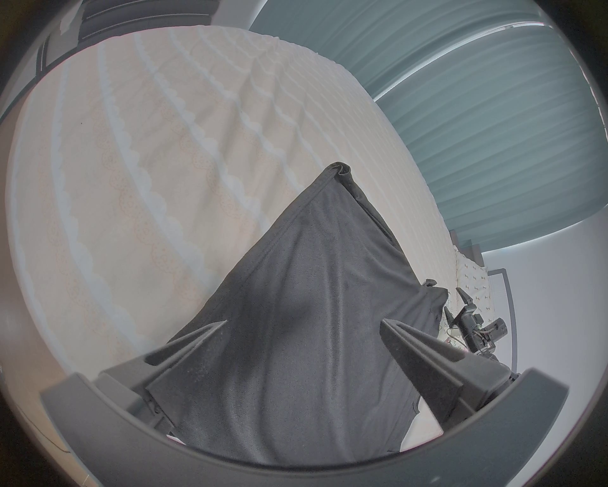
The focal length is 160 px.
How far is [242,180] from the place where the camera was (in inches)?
6.32

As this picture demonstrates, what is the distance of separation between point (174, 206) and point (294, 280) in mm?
132

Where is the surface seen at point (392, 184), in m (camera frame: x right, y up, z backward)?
(0.267, 0.177, -0.438)

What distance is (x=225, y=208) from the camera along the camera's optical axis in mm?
144

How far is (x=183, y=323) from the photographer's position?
0.332 ft

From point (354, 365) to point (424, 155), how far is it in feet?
5.163

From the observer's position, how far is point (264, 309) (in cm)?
14.0

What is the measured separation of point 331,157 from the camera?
27.2 cm

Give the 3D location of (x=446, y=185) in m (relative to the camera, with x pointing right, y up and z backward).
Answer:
(1.250, 0.505, -1.102)

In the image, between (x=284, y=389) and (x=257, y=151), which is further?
(x=257, y=151)

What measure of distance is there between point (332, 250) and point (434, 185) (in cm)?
157.1

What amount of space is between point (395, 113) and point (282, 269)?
1.551 m

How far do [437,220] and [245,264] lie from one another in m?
1.127

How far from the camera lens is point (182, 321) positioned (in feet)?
0.332

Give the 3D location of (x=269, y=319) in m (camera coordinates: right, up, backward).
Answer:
(-0.031, -0.069, -0.140)

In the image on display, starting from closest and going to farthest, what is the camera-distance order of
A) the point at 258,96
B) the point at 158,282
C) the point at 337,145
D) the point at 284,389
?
1. the point at 158,282
2. the point at 284,389
3. the point at 258,96
4. the point at 337,145

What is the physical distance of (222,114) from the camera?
0.160 m

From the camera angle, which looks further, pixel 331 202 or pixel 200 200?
pixel 331 202

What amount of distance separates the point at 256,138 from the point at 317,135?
0.135 m

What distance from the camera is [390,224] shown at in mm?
347

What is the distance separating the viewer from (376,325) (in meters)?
0.234

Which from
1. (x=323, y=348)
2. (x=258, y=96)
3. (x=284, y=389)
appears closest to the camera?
(x=284, y=389)

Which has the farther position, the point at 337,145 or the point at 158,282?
the point at 337,145
